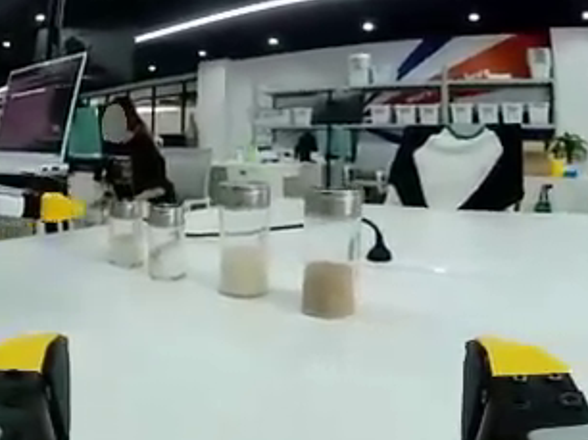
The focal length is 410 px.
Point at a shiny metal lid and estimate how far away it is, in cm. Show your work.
Position in the image: (329, 204)
Opposite edges: (306, 204), (362, 204)
Span in pixels = 362 - 306 = 56 px
True span ≈ 5.2 cm
Depth = focal length · true span / span in pixels = 410 · 5.2 / 56 = 38.1 cm
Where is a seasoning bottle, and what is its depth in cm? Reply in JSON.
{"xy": [246, 200], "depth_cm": 41.4}
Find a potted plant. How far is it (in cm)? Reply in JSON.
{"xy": [567, 150], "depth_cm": 243.8}
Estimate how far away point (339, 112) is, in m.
4.105
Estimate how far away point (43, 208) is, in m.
0.379
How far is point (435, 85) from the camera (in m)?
4.908
